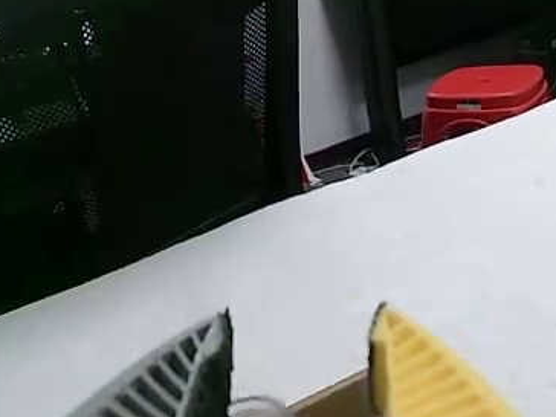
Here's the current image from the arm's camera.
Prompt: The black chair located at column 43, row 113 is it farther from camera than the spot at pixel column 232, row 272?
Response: Yes

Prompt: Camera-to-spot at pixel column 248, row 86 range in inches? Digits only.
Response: 23.9

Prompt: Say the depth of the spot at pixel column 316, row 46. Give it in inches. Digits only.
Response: 91.6

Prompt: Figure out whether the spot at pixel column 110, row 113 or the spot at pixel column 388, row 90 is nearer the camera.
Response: spot at pixel column 110, row 113

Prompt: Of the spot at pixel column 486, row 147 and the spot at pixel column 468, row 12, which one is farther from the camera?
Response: spot at pixel column 468, row 12

